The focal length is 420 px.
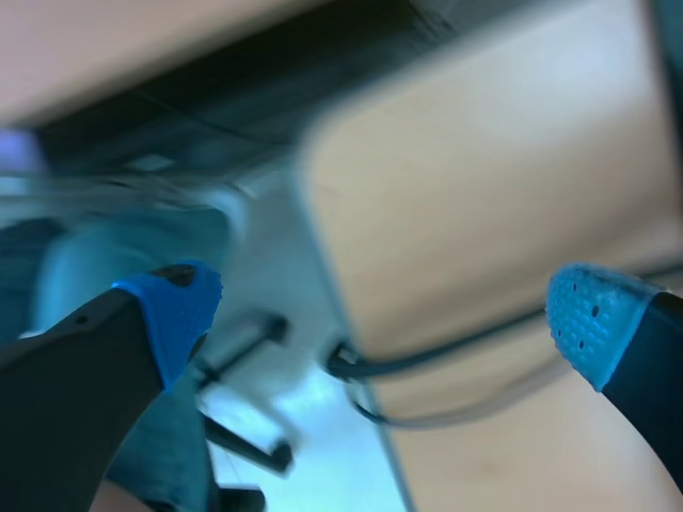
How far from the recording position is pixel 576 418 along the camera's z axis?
0.311 meters

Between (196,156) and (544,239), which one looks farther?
(196,156)

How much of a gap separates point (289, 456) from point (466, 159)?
3.679ft

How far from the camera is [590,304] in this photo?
0.301 ft

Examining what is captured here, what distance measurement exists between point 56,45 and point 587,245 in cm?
39.8

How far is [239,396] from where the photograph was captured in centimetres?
117.5

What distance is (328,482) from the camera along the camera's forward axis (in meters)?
1.183

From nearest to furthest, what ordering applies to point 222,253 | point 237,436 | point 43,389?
point 43,389 < point 222,253 < point 237,436

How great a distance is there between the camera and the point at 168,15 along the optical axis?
28.5cm

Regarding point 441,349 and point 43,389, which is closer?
point 43,389

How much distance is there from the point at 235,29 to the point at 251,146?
43.7cm

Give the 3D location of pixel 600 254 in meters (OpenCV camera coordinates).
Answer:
(0.173, -0.007, 0.282)

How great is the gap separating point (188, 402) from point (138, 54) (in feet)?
1.504

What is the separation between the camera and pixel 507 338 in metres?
0.302

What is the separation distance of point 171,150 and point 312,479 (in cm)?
99.6

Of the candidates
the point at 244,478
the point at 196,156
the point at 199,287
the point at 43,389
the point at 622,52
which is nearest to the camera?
the point at 43,389

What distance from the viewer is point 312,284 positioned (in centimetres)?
106.6

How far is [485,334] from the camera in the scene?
27.9cm

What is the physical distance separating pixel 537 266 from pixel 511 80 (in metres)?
0.124

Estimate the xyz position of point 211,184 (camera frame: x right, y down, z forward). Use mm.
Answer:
(-328, -199, 1031)

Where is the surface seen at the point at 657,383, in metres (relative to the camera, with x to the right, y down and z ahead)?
(0.058, 0.022, 0.077)

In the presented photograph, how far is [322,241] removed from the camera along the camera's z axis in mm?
303

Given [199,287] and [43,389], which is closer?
[43,389]
